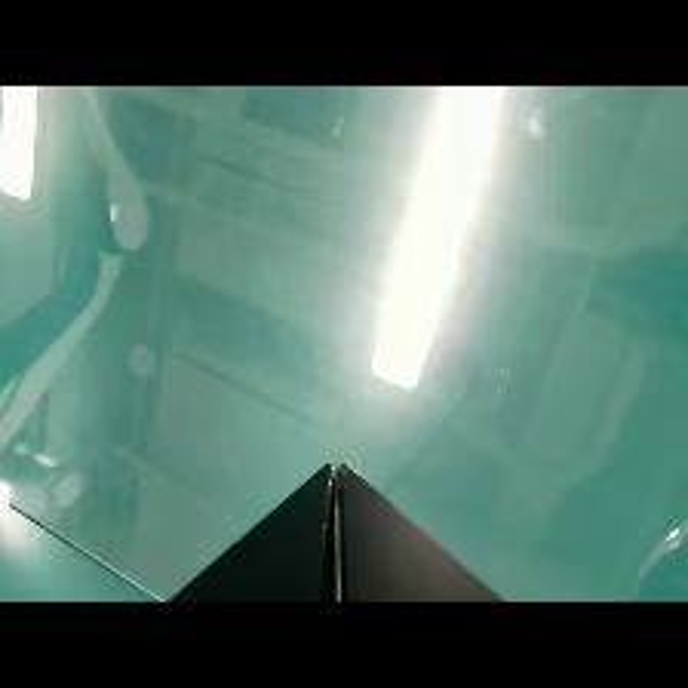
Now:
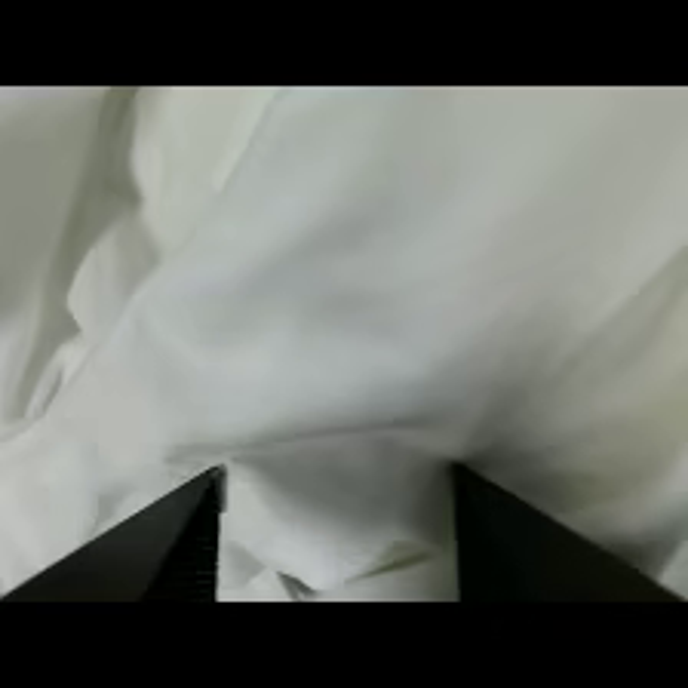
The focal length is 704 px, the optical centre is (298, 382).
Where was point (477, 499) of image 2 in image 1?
on the gripper
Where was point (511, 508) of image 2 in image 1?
on the gripper
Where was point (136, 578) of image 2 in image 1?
on the gripper
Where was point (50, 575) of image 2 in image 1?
on the gripper
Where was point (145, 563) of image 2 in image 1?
on the gripper
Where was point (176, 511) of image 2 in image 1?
on the gripper
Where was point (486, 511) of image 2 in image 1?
on the gripper
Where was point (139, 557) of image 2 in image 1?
on the gripper
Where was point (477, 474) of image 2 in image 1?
on the gripper
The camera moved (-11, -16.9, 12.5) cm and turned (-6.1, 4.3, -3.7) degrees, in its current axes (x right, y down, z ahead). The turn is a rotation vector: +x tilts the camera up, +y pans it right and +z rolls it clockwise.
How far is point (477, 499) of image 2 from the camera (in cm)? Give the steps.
Same point in image 1: it moves with the camera, so can't triangulate
Depth ≈ 14.3 cm
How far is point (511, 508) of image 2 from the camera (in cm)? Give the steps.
Same point in image 1: it moves with the camera, so can't triangulate
Depth ≈ 13.6 cm
